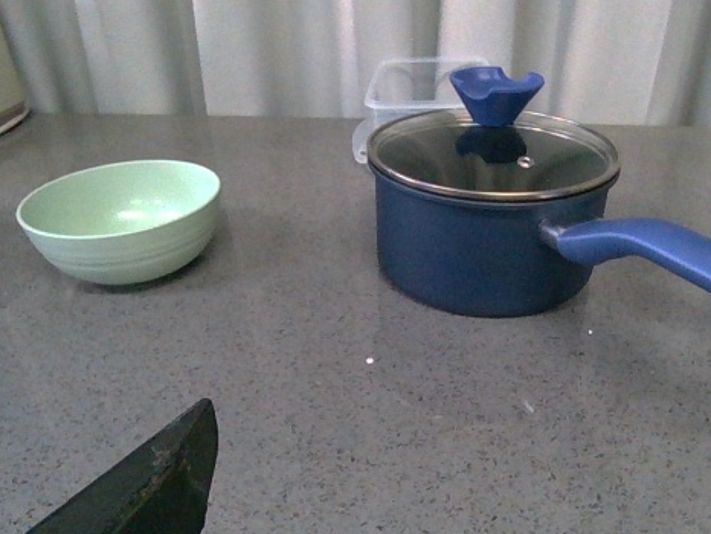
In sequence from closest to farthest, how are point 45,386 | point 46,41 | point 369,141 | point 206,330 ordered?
point 45,386 → point 206,330 → point 369,141 → point 46,41

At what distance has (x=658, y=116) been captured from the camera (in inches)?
29.25

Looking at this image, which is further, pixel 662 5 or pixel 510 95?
pixel 662 5

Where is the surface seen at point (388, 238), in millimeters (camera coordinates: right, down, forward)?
(23, -19, 410)

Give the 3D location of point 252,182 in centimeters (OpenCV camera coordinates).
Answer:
(-9.9, -8.2, 60.3)

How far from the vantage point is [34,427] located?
321 mm

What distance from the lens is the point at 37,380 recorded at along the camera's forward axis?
1.162 ft

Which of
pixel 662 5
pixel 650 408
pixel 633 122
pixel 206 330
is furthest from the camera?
pixel 633 122

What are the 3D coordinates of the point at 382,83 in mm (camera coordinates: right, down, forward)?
(34, -224, 746)

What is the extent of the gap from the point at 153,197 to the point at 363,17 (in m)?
0.368

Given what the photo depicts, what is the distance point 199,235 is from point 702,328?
33.5cm

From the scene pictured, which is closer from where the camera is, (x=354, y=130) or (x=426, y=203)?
(x=426, y=203)

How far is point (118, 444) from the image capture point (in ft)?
1.009

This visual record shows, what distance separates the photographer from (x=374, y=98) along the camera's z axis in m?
0.679

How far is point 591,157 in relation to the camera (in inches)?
15.00

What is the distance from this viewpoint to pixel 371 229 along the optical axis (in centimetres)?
50.1

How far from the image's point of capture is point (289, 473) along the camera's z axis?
11.21 inches

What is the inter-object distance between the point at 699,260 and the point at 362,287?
22.2 cm

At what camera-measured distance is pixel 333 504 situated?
26.8 cm

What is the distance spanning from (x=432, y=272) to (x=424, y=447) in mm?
125

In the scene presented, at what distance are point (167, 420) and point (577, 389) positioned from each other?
0.718ft

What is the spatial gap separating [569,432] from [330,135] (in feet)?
1.666
